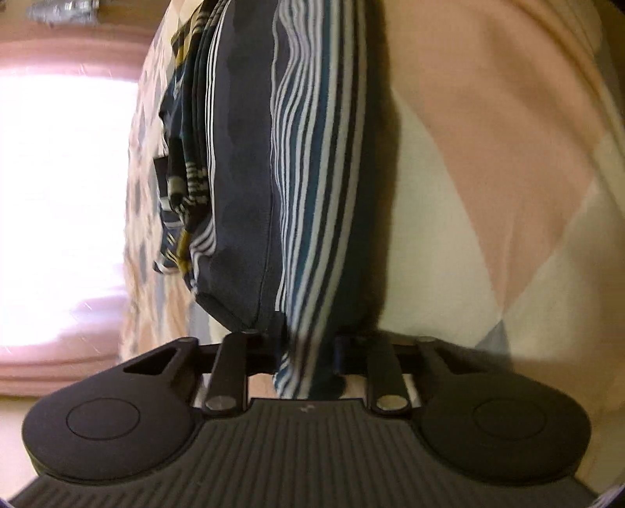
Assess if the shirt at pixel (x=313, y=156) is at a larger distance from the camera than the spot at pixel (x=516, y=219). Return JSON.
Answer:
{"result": true}
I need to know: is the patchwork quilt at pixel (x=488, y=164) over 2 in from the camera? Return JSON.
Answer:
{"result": true}
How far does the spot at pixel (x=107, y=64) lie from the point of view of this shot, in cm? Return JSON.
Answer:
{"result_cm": 133.2}
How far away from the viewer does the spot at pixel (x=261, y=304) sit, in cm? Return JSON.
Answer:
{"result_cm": 17.7}
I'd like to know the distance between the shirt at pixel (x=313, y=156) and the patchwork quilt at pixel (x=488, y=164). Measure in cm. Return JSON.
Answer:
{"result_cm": 6.8}
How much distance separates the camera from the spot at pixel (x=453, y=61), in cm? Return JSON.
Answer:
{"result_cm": 7.7}
